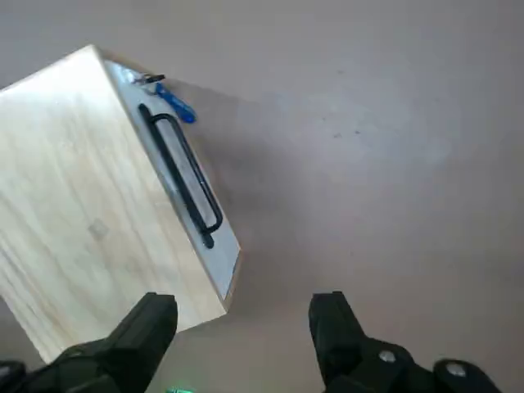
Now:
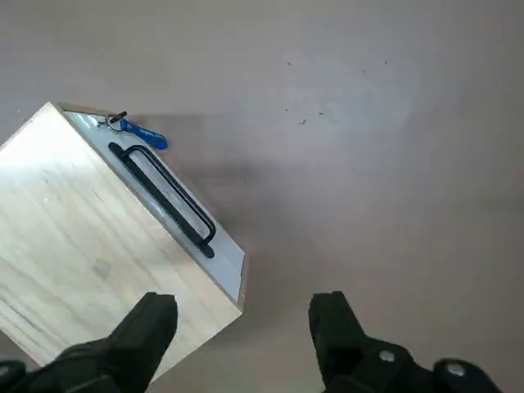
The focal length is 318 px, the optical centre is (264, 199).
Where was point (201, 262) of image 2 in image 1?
[200, 250]
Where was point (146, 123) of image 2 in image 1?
[180, 91]
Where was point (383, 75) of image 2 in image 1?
[433, 111]
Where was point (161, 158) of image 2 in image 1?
[186, 132]
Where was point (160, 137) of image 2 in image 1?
[190, 110]
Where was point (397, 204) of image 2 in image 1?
[407, 243]
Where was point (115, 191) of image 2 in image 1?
[133, 156]
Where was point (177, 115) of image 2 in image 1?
[213, 91]
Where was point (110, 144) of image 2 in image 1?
[141, 105]
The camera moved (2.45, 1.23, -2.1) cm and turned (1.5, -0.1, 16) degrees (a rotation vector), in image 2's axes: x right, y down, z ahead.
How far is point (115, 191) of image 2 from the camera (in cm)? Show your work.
Match in image 1: (133, 156)
Lens distortion: small
Without the rotation = (133, 156) rotated by (-1.5, 0.1, -16) degrees = (128, 202)
Shift in x = 128 - 115 = 13 px
Pixels from centre = 128 - 264 = -136 px
Depth = (focal length · move right - pixels from centre · move ahead) / shift = (318 · 2.45 - (-136) · (-2.1)) / 13 = (779.1 - 285.6) / 13 = 493.5 / 13 = 38.0 cm
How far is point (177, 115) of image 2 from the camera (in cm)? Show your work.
Match in image 1: (213, 91)
Lens distortion: small
Without the rotation = (213, 91) rotated by (-1.5, 0.1, -16) degrees = (188, 118)
Shift in x = 188 - 177 = 11 px
Pixels from centre = 188 - 264 = -76 px
Depth = (focal length · move right - pixels from centre · move ahead) / shift = (318 · 2.45 - (-76) · (-2.1)) / 11 = (779.1 - 159.6) / 11 = 619.5 / 11 = 56.3 cm
